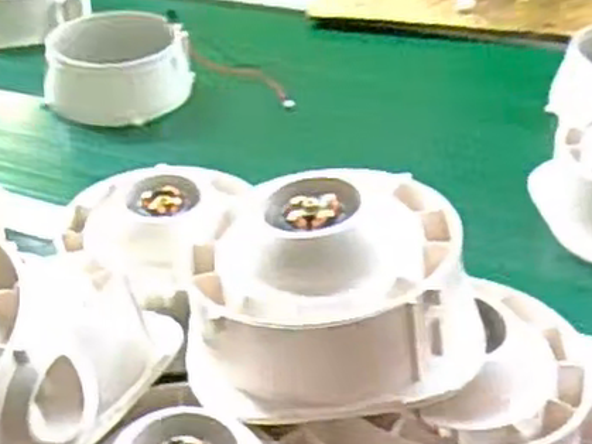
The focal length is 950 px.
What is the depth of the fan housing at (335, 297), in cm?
45.1
